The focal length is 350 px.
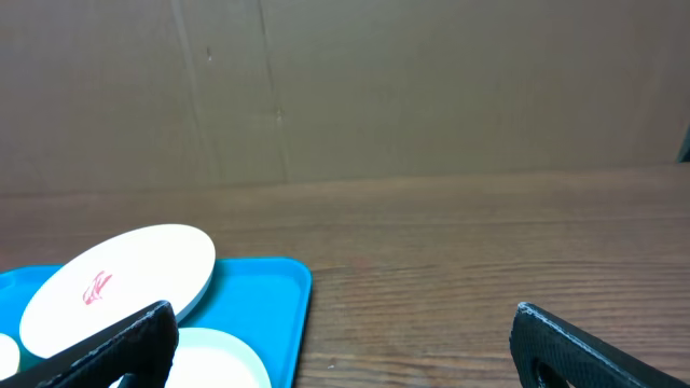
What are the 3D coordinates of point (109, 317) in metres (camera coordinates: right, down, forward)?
(-0.240, 0.129, 0.358)

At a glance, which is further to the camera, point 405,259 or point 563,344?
point 405,259

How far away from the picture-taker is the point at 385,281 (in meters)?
0.378

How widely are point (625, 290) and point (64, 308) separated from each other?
0.562m

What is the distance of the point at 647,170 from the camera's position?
0.555 meters

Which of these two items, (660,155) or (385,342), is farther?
(660,155)

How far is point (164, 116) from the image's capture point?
0.615 m

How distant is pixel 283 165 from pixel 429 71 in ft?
0.972

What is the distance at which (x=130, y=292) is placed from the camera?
0.389 metres

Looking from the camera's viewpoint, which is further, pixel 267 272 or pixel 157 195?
pixel 157 195

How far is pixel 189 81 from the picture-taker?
0.584 m

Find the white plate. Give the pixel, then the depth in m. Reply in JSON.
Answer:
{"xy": [120, 282], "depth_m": 0.401}

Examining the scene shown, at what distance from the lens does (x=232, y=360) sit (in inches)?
11.45

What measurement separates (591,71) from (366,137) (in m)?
0.359

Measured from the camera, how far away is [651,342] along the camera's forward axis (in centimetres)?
28.4

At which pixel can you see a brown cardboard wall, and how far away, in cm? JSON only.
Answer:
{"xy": [345, 86], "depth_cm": 56.8}

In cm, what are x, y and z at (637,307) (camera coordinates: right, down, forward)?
(27.0, 10.5, 31.7)

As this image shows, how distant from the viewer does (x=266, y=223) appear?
514 millimetres

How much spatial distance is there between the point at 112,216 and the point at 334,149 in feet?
1.280
